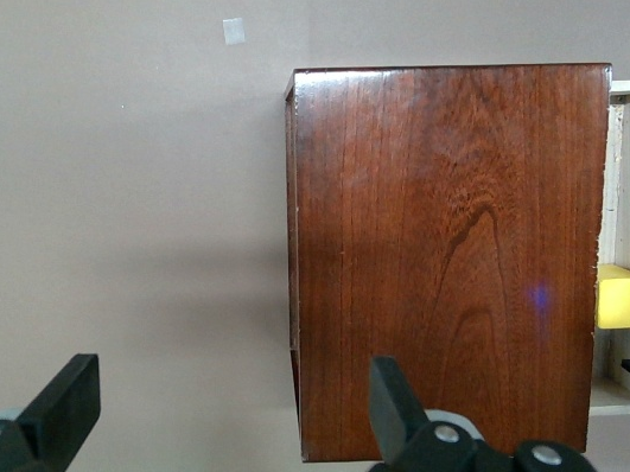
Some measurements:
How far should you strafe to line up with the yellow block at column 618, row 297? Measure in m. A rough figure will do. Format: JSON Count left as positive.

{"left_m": -0.35}

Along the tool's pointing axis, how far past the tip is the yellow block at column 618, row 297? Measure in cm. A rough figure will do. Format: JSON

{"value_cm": 27}

